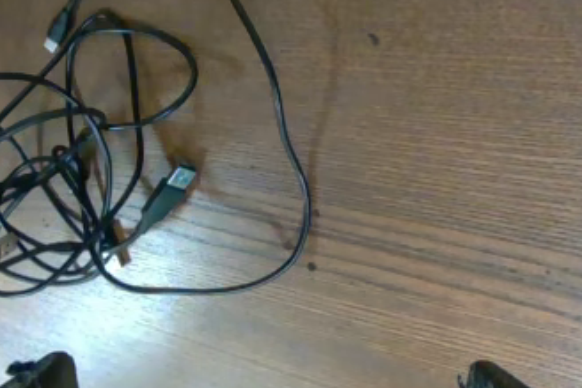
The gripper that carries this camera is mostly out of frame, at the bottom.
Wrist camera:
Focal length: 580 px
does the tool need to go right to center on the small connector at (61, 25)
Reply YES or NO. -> NO
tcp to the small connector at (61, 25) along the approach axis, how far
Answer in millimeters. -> 266 mm
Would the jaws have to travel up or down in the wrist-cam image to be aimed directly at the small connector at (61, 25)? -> up
